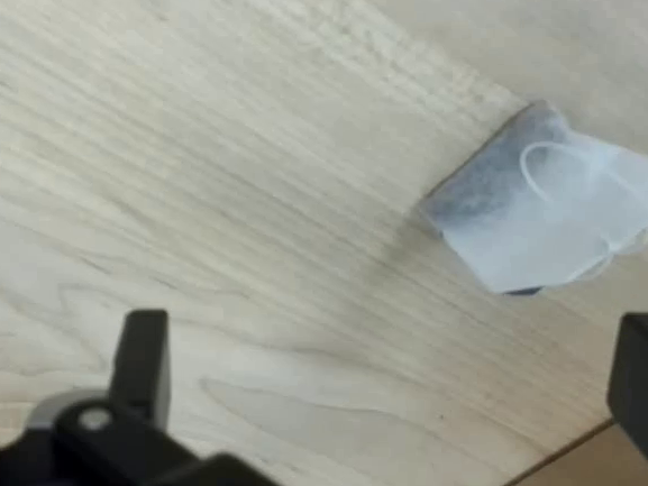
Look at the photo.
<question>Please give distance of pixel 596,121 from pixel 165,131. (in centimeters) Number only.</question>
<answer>11.3</answer>
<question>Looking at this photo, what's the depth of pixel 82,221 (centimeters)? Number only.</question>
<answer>21.4</answer>
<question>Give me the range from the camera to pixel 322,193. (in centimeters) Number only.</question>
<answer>22.2</answer>
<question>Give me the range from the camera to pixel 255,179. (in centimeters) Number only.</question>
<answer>21.7</answer>
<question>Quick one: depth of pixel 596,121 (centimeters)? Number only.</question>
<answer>22.5</answer>
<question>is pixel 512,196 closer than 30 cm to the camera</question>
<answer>yes</answer>
